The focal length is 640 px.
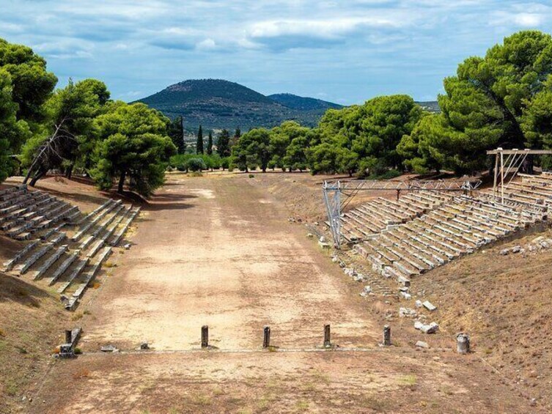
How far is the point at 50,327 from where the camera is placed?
23.0 meters

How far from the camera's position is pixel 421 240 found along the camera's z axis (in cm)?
3645

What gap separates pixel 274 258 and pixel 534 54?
32.3m

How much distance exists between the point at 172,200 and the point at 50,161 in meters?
17.3

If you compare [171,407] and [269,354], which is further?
[269,354]

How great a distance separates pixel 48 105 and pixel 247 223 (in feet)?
67.4

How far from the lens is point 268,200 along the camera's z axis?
242 feet

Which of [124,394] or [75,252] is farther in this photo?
[75,252]

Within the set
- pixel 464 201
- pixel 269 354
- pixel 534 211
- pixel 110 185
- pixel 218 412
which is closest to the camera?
pixel 218 412

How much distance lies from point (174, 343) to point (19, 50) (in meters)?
37.8

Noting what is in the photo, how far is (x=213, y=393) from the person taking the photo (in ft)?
57.6

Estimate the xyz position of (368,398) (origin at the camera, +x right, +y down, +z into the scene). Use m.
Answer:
(2.49, 5.18, 17.29)

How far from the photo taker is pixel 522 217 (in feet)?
110

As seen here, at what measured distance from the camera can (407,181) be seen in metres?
65.2

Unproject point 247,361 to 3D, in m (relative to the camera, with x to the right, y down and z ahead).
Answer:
(-0.92, 4.96, 20.47)

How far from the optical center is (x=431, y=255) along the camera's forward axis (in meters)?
33.4

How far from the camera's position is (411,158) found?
70.1 metres

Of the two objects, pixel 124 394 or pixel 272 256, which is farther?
pixel 272 256

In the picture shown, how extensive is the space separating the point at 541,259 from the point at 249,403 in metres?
16.4

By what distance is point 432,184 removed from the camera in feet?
172

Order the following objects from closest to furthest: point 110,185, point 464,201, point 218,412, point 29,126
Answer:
point 218,412, point 464,201, point 29,126, point 110,185

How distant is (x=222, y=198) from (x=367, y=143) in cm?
1830

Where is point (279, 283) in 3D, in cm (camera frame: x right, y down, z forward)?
(18, 389, 3226)
